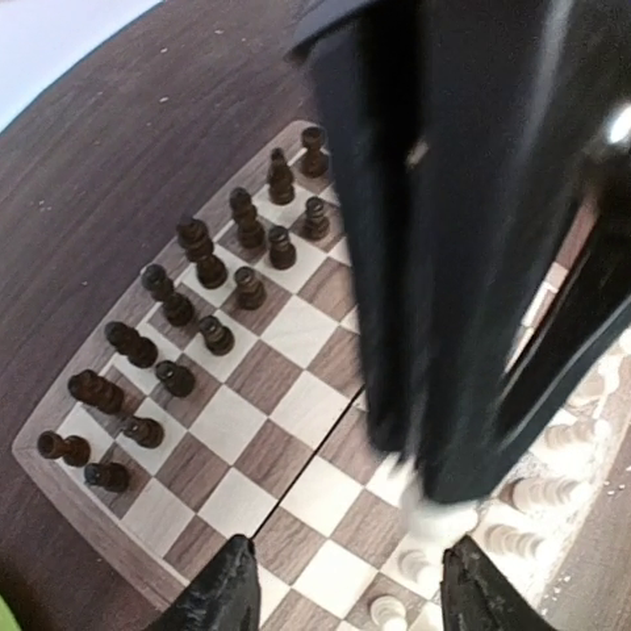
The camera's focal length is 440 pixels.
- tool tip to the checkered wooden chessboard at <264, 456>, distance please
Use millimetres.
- Roughly 122 mm.
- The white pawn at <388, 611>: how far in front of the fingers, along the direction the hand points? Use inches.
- 1.6 in in the pointing direction.
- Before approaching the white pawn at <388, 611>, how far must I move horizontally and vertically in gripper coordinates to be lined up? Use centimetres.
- Move the gripper 1.8 cm to the right and 10.2 cm down.
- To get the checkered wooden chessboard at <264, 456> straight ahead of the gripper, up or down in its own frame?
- Move the gripper down.
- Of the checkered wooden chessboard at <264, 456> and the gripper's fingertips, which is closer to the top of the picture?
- The checkered wooden chessboard at <264, 456> is nearer the top of the picture than the gripper's fingertips.
